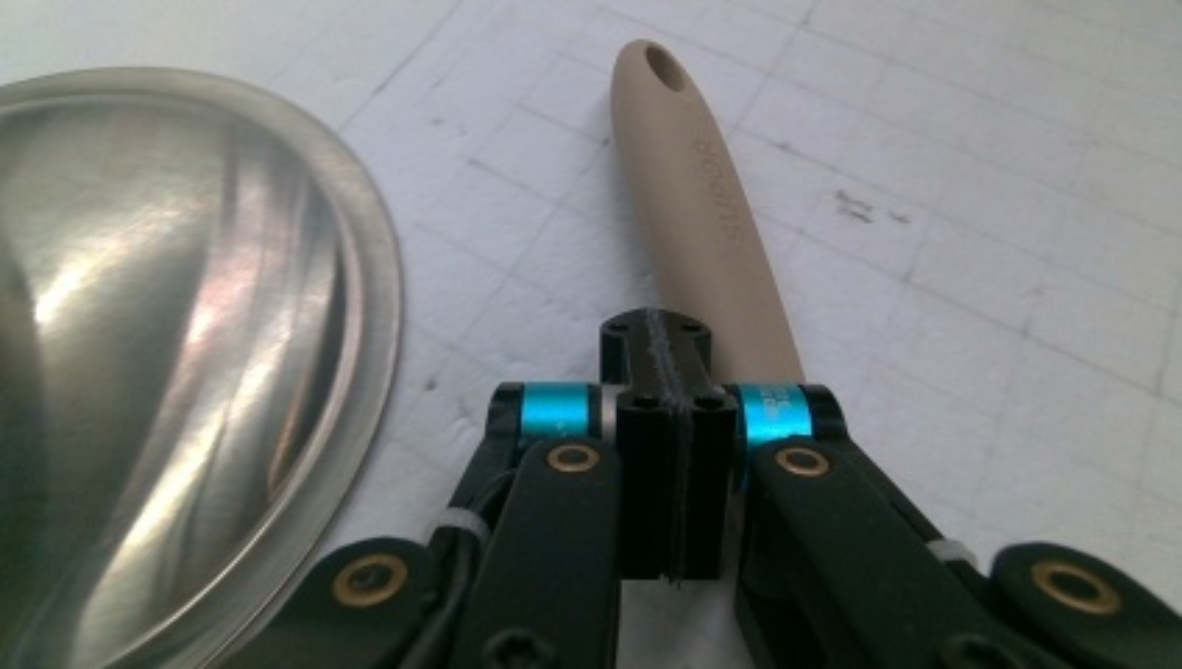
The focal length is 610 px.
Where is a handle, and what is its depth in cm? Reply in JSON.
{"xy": [715, 282], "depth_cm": 9.4}
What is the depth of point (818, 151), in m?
0.137
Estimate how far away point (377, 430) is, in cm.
11.1
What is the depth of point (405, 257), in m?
0.127
